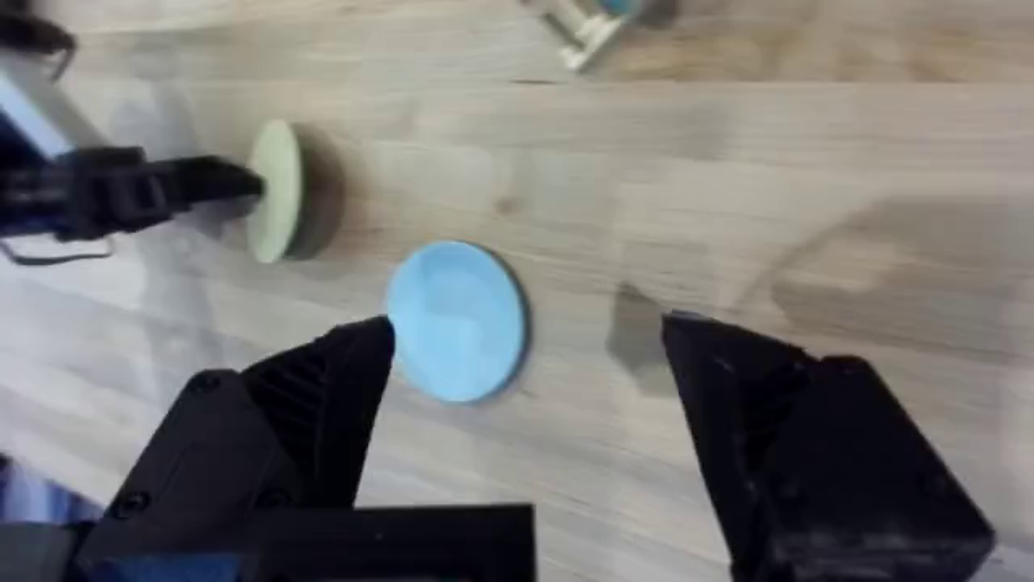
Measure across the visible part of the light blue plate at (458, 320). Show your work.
Actual size ≈ 11.6 cm
Edge pixels: (440, 240), (478, 399)
Apparent size = √((478 - 440)² + (399 - 240)²) = 163 px
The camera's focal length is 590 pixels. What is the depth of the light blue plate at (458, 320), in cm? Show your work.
Distance from the camera = focal length × actual size / apparent size = 590 × 11.6 / 163 = 42.0 cm
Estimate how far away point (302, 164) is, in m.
0.488
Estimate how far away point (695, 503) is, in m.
0.359
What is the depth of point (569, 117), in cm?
38.7
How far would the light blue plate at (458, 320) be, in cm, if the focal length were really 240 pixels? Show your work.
Distance from the camera = focal length × actual size / apparent size = 240 × 11.6 / 163 = 17.1 cm
